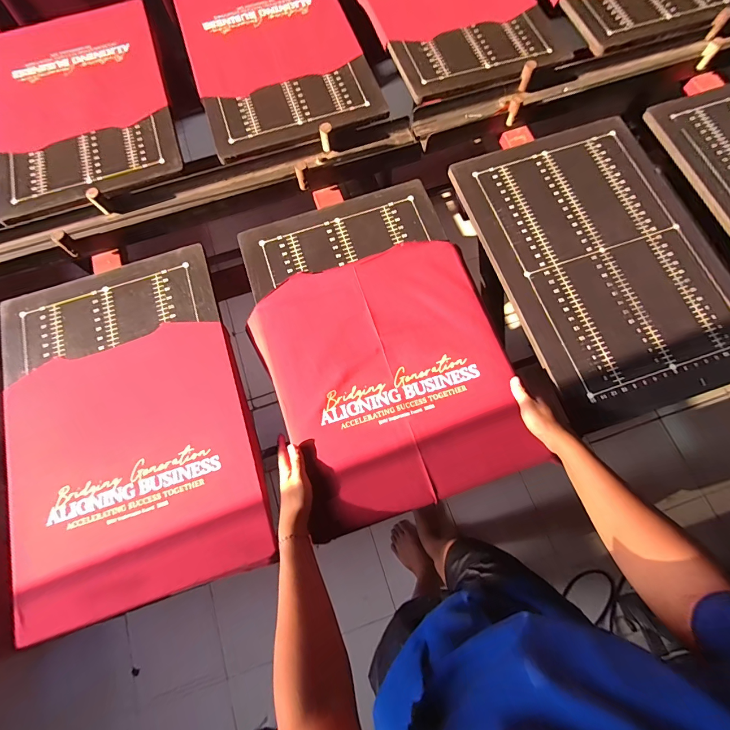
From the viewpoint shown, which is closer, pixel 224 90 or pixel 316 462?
pixel 316 462

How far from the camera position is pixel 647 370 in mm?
658

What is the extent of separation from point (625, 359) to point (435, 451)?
1.285 feet

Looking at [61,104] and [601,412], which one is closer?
[601,412]

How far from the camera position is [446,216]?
3.463 feet

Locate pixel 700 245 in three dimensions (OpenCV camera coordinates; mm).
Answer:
(667, -238, 725)

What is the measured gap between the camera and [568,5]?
96.0 cm

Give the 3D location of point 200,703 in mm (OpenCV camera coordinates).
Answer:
(-613, 1261, 1358)

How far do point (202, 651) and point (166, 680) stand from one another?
0.596ft

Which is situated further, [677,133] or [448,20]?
[448,20]

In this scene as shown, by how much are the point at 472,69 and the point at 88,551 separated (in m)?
1.274

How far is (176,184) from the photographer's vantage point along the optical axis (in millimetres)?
800

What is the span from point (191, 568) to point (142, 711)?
4.745ft

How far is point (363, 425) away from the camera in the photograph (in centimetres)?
62.2

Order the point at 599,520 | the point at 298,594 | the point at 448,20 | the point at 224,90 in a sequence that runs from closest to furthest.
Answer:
1. the point at 298,594
2. the point at 599,520
3. the point at 224,90
4. the point at 448,20

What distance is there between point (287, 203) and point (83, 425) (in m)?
0.603

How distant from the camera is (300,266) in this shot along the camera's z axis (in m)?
0.730

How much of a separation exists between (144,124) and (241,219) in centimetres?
35.7

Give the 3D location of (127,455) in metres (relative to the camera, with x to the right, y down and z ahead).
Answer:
(-0.411, 0.156, 0.633)

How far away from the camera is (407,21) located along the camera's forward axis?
3.162ft

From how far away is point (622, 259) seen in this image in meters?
0.711

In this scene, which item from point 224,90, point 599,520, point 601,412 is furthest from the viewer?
point 224,90

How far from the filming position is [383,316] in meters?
0.670
